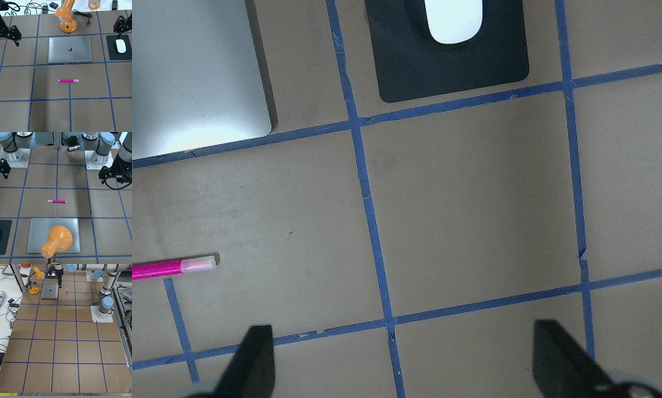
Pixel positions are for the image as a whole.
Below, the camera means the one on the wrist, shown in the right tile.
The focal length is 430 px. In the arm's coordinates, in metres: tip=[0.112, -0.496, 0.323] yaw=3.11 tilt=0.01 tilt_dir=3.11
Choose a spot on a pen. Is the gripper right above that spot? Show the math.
Pen: at (157, 270)
Spot straight below the gripper: (376, 195)
Error right in the image ~ -0.254 m
Error up in the image ~ -0.080 m
Image right, in the arm's axes = (cos(yaw), sin(yaw)) = (cos(3.11), sin(3.11)) = (-1.000, 0.032)
Image up, in the arm's axes = (-sin(yaw), cos(yaw)) = (-0.032, -1.000)
Move = error right * image right + error up * image up = -0.254 * (-1.000, 0.032) + (-0.080) * (-0.032, -1.000) = (0.257, 0.072) m
Target = tip + move = (0.112, -0.496) + (0.257, 0.072) = (0.369, -0.424) m
Length of the move = sqrt(0.257**2 + 0.072**2) = 0.267 m
Lined up (within 0.02 m)? 0.267 >= 0.02, so no
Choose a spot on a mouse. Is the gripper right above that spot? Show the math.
Mouse: at (451, 1)
Spot straight below the gripper: (376, 195)
Error right in the image ~ 0.082 m
Error up in the image ~ 0.206 m
Image right, in the arm's axes = (cos(yaw), sin(yaw)) = (cos(3.11), sin(3.11)) = (-1.000, 0.032)
Image up, in the arm's axes = (-sin(yaw), cos(yaw)) = (-0.032, -1.000)
Move = error right * image right + error up * image up = 0.082 * (-1.000, 0.032) + 0.206 * (-0.032, -1.000) = (-0.089, -0.203) m
Target = tip + move = (0.112, -0.496) + (-0.089, -0.203) = (0.023, -0.699) m
Length of the move = sqrt((-0.089)**2 + (-0.203)**2) = 0.222 m
Lined up (within 0.02 m)? 0.222 >= 0.02, so no
